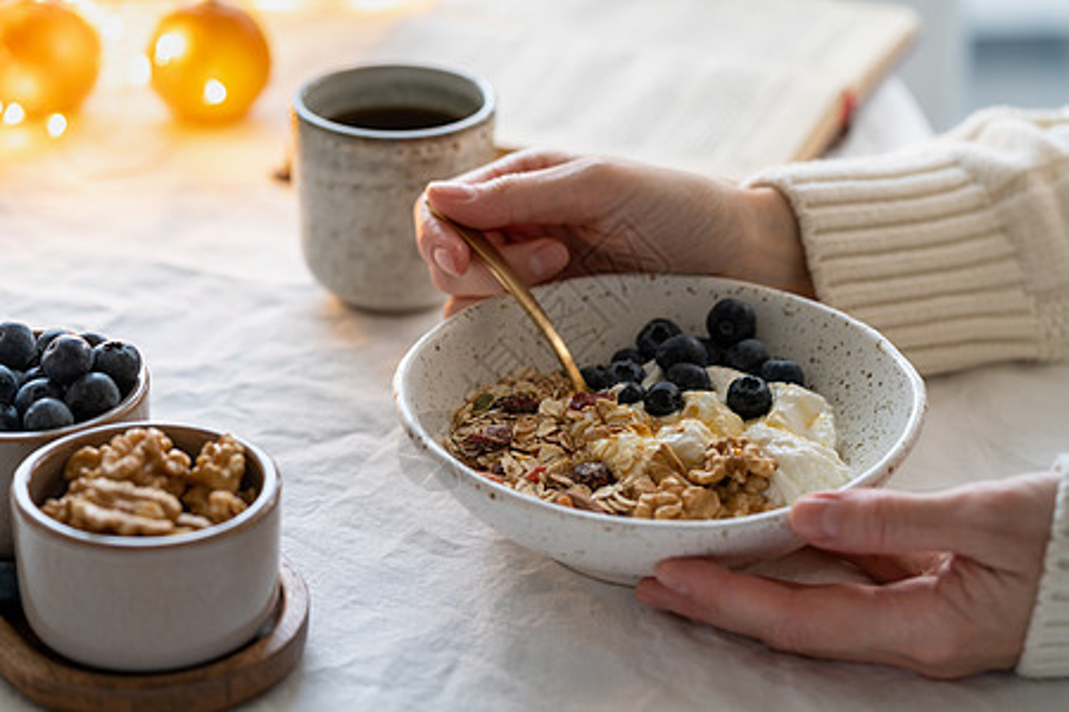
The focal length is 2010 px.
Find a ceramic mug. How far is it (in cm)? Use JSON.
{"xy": [381, 172], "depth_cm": 82.3}
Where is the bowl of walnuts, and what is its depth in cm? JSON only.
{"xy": [146, 544], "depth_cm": 57.9}
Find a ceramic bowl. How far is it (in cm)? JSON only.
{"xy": [609, 328], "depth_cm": 77.7}
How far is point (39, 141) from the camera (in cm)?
100.4
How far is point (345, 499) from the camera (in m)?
0.72
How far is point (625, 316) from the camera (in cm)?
77.8
